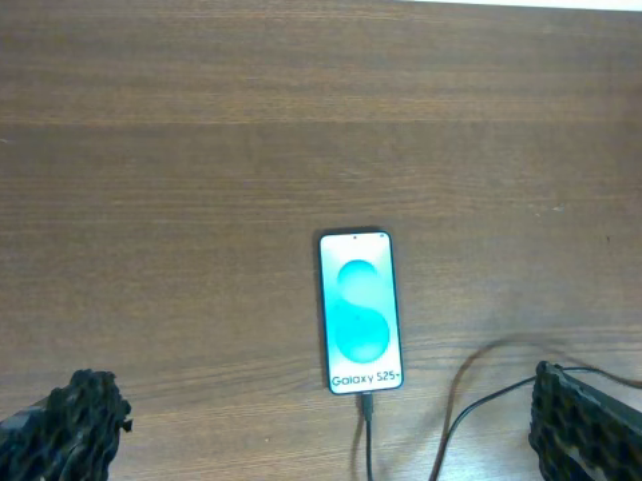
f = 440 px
[request] Need the phone at (357, 262)'s length. Use meters. No need to be exact. Answer in a sentence.
[reply] It comes to about 0.16 m.
[request] To pick up the phone at (357, 262), how wide is it across in meters? No need to be exact. Answer in a sentence.
[reply] I'd put it at 0.08 m.
[request] Checking: how far is the phone at (357, 262) from my camera right now in meters? No need to be exact. Tell me briefly.
[reply] 0.44 m.
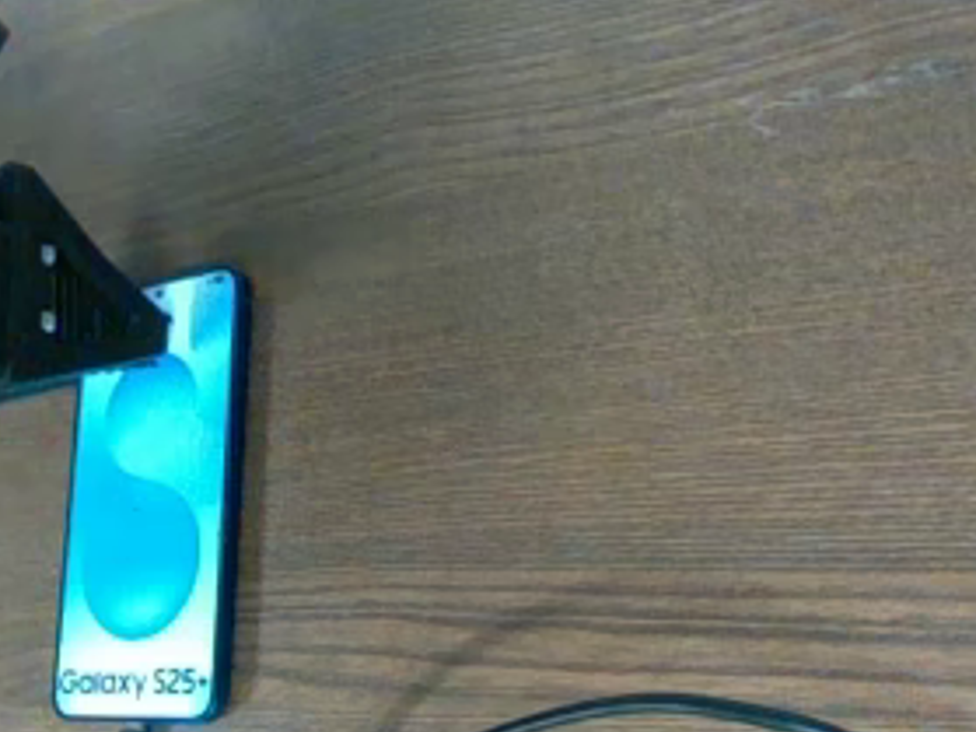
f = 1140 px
[request] Checking: how far is the phone at (141, 649) from my camera right now in meters? No need to be exact. Tell me briefly.
[reply] 0.39 m.
